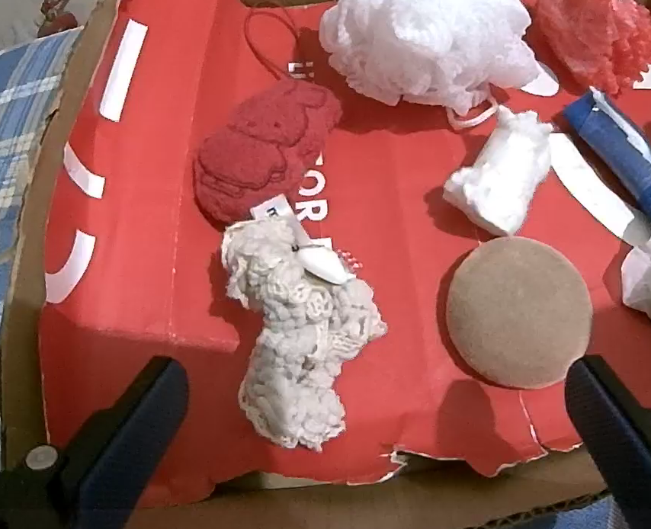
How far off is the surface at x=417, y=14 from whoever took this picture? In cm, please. Around 14.6 cm.
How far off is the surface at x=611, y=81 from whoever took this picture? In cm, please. Around 19.1 cm.
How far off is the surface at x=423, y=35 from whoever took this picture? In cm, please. Around 14.7 cm.
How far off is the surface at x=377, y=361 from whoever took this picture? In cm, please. Around 15.6 cm.
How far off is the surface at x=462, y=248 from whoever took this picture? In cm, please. Around 17.1 cm.
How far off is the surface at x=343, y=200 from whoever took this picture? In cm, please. Around 18.5 cm.
